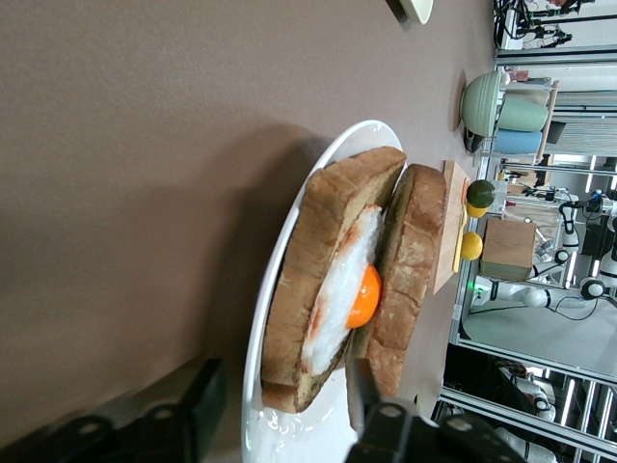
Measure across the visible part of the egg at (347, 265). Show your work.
Physical size: about 8.2 cm
Endpoints: (313, 374), (367, 206)
Size in pixels = sqrt((367 - 313)^2 + (374 - 206)^2) = 176 px
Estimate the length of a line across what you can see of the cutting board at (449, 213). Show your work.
Physical size: about 24.7 cm
Endpoints: (441, 286), (456, 164)
Size in pixels = sqrt((456 - 441)^2 + (286 - 164)^2) = 123 px
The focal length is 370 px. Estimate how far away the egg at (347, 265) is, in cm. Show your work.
Distance from the camera = focal length * physical size / size in pixels = 370 * 8.2 / 176 = 17.2 cm
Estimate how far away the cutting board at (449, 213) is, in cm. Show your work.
Distance from the camera = focal length * physical size / size in pixels = 370 * 24.7 / 123 = 74.3 cm
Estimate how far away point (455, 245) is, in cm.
85.5
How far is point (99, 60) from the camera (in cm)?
9.9
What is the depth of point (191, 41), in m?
0.125
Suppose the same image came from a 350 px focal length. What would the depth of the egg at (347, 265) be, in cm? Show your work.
Distance from the camera = focal length * physical size / size in pixels = 350 * 8.2 / 176 = 16.3 cm
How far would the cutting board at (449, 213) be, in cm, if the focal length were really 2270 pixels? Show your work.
Distance from the camera = focal length * physical size / size in pixels = 2270 * 24.7 / 123 = 455.8 cm
